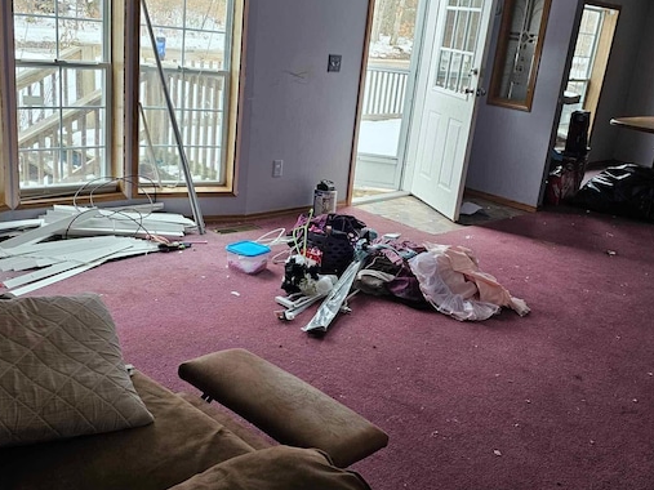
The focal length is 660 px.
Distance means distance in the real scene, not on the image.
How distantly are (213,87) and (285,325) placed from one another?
196 centimetres

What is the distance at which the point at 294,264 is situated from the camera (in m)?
3.35

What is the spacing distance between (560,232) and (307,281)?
2.47 meters

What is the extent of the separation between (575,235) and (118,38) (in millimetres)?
3445

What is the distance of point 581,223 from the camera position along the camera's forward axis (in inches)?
207

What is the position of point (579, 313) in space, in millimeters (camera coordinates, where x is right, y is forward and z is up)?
(1335, 3479, -364)

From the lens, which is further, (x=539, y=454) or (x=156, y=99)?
(x=156, y=99)

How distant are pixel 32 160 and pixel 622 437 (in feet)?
11.0

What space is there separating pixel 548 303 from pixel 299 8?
2.41 metres

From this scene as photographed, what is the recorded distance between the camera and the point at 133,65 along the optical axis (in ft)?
12.7

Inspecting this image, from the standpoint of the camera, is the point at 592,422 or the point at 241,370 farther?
the point at 592,422

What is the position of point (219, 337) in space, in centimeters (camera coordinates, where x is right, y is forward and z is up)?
(-46, 287, -40)

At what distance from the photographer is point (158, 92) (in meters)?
4.14

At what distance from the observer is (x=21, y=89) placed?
12.1 feet

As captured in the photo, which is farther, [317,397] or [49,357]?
[317,397]

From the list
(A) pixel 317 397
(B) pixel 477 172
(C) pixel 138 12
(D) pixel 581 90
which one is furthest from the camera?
(D) pixel 581 90

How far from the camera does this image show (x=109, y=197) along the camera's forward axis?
13.3 feet

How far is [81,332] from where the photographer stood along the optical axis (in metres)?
1.48

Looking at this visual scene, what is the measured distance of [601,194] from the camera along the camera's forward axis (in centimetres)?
563

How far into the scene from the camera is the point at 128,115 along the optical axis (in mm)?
3935

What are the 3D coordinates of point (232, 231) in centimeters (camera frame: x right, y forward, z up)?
(-61, 425, 9)

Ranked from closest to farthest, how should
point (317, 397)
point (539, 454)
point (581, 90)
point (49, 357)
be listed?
point (49, 357) < point (317, 397) < point (539, 454) < point (581, 90)

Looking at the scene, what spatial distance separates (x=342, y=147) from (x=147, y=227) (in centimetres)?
164
